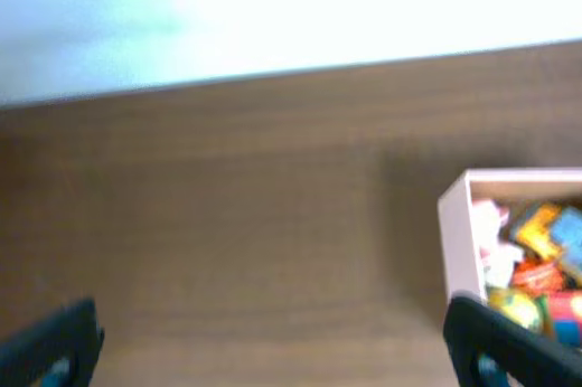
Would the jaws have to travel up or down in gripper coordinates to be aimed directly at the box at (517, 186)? down
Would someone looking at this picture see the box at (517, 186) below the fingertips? no
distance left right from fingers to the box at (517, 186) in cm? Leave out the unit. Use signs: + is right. 28.6
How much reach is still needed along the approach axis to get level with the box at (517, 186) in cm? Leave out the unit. 31.5
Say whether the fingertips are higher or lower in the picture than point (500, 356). higher
